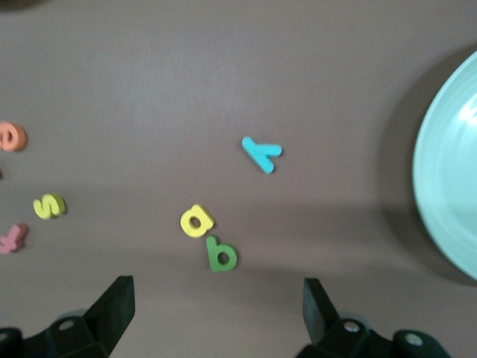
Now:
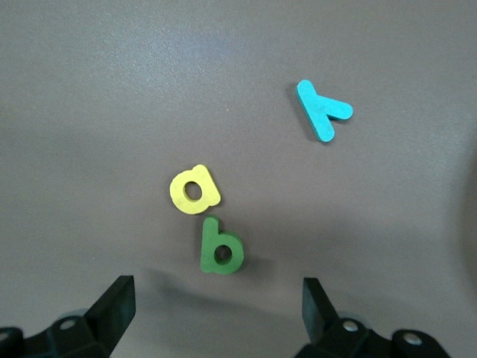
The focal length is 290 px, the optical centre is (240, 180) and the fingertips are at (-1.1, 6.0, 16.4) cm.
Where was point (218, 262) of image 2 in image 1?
[221, 263]
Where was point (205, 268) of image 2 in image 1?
[214, 269]
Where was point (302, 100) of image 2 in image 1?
[248, 150]
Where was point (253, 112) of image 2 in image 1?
[220, 163]
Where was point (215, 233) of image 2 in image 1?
[214, 245]
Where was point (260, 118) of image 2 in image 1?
[225, 166]
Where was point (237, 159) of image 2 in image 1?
[218, 195]
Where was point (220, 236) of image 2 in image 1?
[218, 247]
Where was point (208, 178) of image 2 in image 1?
[202, 212]
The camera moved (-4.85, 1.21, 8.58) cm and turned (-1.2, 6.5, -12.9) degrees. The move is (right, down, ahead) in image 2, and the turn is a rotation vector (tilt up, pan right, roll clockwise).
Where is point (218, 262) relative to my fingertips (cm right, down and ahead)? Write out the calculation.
Same point in image 1: (221, 263)
Lens distortion: small
Without the rotation = (221, 263) rotated by (1.2, -6.5, 12.9) degrees = (170, 248)
Disparity in x = 170 - 218 = -48 px
Pixels from centre = 170 - 240 = -70 px
Depth = (focal length * move right - pixels from centre * move ahead) / disparity = (290 * (-4.85) - (-70) * 8.58) / (-48) = (-1406.5 - (-600.6)) / (-48) = -805.9 / (-48) = 16.8 cm
Right of the camera = (x - centre x) * depth / focal length = (218 - 240) * 16.8 / 290 = -1.3 cm
Down from the camera = (y - centre y) * depth / focal length = (262 - 180) * 16.8 / 290 = 4.8 cm
Offset = (right, down, depth) - fingertips = (-1.3, 4.8, 16.8) - (-1.1, 6.0, 16.4) = (-0.2, -1.2, 0.4) cm
Between the fingers? maybe
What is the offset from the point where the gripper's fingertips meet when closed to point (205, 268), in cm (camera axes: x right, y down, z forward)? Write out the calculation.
Same point in image 1: (214, 269)
Lens distortion: small
Without the rotation = (214, 269) rotated by (1.2, -6.5, 12.9) degrees = (162, 252)
Disparity in x = 162 - 205 = -43 px
Pixels from centre = 162 - 240 = -78 px
Depth = (focal length * move right - pixels from centre * move ahead) / disparity = (290 * (-4.85) - (-78) * 8.58) / (-43) = (-1406.5 - (-669.24)) / (-43) = -737.26 / (-43) = 17.1 cm
Right of the camera = (x - centre x) * depth / focal length = (205 - 240) * 17.1 / 290 = -2.1 cm
Down from the camera = (y - centre y) * depth / focal length = (268 - 180) * 17.1 / 290 = 5.2 cm
Offset = (right, down, depth) - fingertips = (-2.1, 5.2, 17.1) - (-1.1, 6.0, 16.4) = (-1.0, -0.8, 0.7) cm
Between the fingers? maybe
